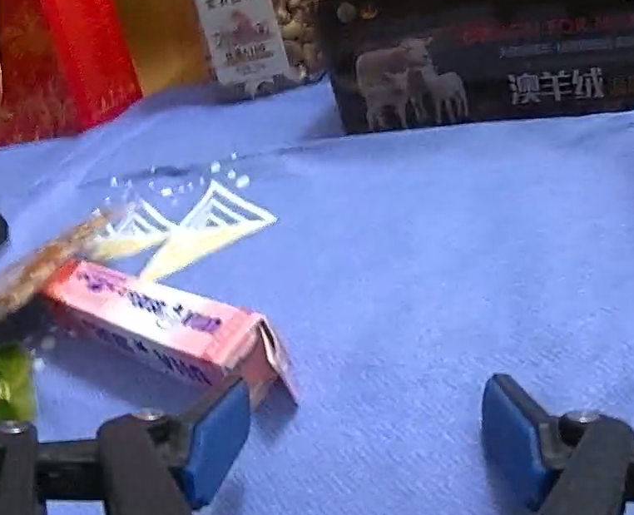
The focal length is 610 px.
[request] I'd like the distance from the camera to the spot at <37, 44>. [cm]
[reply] 51.3 centimetres.
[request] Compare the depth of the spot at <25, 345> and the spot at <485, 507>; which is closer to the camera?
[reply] The spot at <485, 507>.
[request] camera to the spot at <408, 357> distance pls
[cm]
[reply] 18.8 centimetres.
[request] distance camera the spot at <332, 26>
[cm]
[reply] 32.6 centimetres.
